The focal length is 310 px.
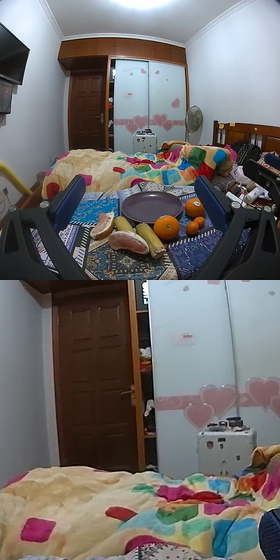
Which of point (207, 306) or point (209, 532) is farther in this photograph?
point (207, 306)

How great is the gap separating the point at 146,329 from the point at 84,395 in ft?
3.16

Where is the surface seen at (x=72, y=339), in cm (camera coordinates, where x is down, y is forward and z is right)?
(-80.2, 295.6, -66.5)

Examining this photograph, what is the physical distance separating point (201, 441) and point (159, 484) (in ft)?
2.70

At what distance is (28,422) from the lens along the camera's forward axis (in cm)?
262.6

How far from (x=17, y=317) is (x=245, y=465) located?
2.18 m

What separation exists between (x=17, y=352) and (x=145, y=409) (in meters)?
1.19

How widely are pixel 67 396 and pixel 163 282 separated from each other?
1.43 m

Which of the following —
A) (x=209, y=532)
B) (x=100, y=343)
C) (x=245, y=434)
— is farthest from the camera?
(x=100, y=343)

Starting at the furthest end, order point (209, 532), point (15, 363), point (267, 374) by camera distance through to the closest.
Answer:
point (15, 363) → point (267, 374) → point (209, 532)

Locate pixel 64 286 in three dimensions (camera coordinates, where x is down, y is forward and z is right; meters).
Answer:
(-1.321, 2.816, -0.733)

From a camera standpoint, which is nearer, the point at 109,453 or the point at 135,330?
the point at 135,330

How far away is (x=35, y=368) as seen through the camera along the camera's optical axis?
9.151 feet

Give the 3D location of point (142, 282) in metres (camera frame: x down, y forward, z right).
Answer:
(-1.101, 2.321, 0.031)

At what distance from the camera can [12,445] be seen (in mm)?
2317

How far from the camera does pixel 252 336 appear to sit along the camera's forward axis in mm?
2154

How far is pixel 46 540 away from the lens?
710 millimetres

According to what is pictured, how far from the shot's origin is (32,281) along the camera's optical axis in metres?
2.60

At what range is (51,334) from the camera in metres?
2.98

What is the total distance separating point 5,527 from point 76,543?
25.2cm

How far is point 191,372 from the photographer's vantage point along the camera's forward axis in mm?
2253

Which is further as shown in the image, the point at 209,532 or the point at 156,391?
the point at 156,391

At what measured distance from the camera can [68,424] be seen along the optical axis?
2995 millimetres
